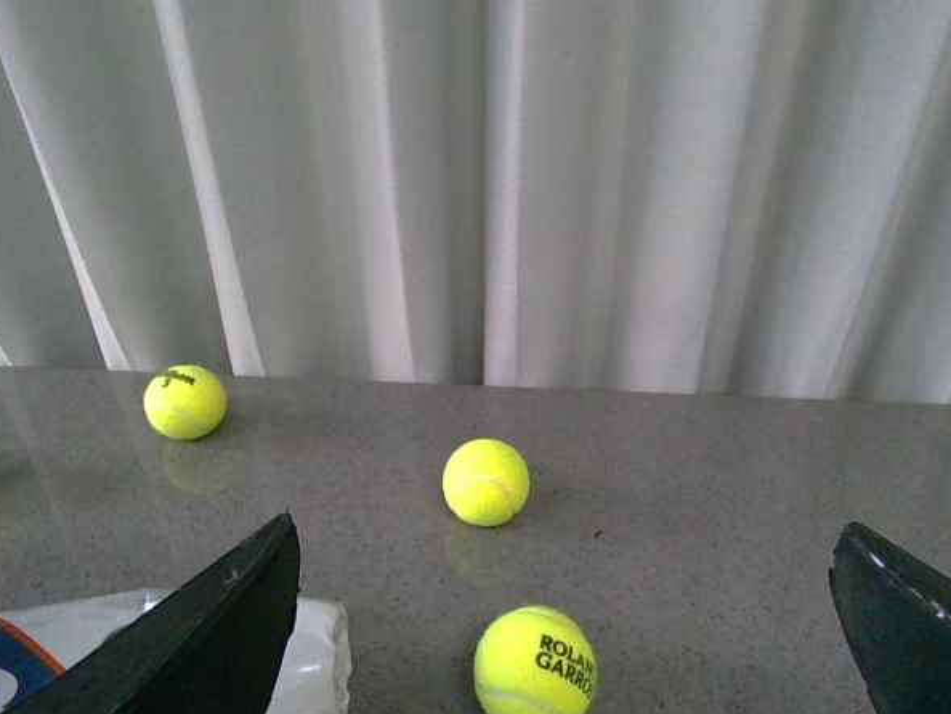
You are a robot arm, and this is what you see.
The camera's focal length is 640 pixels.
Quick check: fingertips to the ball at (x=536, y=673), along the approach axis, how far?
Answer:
Approx. 0.14 metres.
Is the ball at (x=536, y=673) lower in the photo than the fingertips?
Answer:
Yes.
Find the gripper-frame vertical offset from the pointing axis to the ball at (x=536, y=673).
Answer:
Down: 0.22 metres.
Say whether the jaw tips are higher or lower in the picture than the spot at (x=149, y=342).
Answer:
Lower.
